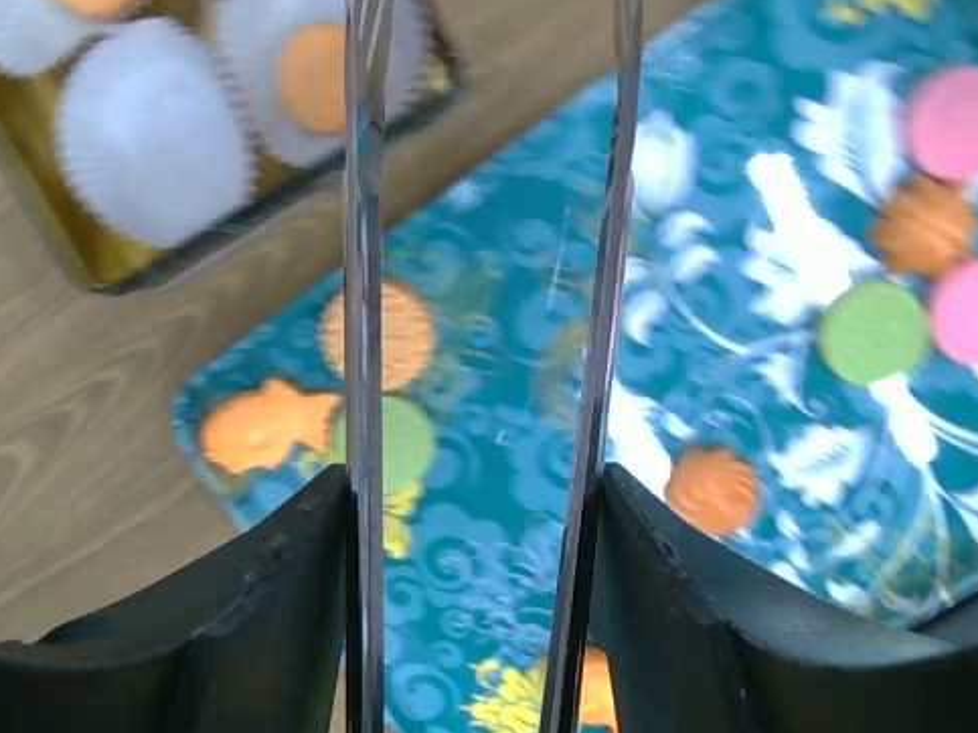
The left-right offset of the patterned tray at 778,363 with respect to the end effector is 0.13 m to the right.
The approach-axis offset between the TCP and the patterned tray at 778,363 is 0.14 m.
